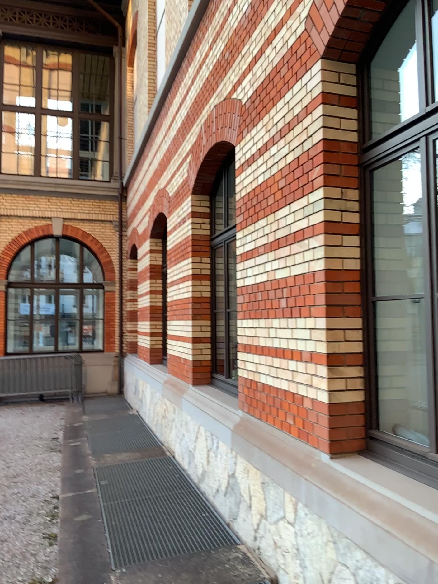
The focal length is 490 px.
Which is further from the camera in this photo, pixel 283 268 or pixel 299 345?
pixel 283 268

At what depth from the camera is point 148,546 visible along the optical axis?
12.3 ft

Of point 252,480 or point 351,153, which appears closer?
point 351,153

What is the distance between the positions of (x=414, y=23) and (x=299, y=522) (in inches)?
111

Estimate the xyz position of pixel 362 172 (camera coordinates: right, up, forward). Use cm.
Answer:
(87, 72, 299)

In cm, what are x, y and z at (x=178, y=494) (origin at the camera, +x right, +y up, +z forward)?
(-39, -193, 472)

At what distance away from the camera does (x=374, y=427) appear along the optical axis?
2982 millimetres

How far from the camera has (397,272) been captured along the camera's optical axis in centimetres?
310

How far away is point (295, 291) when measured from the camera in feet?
10.7

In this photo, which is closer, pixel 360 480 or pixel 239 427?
pixel 360 480

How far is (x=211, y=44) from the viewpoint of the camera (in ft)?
16.3

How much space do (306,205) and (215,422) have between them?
7.92 feet

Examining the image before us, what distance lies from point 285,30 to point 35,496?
467 cm

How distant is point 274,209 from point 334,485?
1894 millimetres

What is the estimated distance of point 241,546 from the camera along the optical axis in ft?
12.2

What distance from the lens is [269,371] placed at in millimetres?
3681

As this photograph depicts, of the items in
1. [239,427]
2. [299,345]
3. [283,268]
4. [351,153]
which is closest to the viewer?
[351,153]

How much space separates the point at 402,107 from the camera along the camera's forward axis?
8.49 feet

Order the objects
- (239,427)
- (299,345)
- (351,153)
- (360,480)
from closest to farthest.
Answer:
(360,480) → (351,153) → (299,345) → (239,427)

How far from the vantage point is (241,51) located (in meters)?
4.27

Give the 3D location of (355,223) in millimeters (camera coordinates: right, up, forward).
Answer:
(819, 407, 2961)

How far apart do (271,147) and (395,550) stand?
8.79ft

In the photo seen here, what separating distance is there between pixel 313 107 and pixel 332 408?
183cm
